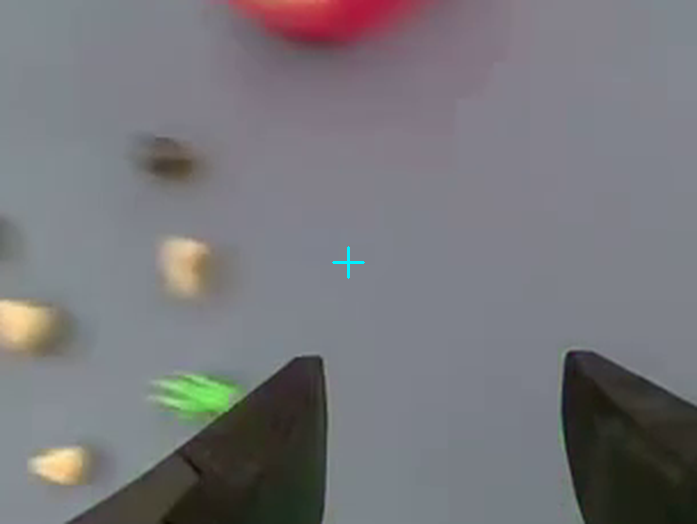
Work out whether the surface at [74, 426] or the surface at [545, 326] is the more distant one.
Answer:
the surface at [74, 426]
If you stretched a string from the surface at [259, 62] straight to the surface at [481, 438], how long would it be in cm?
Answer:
around 19 centimeters
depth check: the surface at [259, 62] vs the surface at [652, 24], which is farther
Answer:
the surface at [259, 62]
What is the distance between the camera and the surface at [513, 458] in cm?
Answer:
around 25 centimeters
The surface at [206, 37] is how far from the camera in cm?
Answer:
around 35 centimeters
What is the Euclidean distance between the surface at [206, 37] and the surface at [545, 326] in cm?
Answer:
around 21 centimeters
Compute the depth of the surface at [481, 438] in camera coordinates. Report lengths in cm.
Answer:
around 25 centimeters
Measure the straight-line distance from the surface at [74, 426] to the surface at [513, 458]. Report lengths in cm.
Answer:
around 19 centimeters
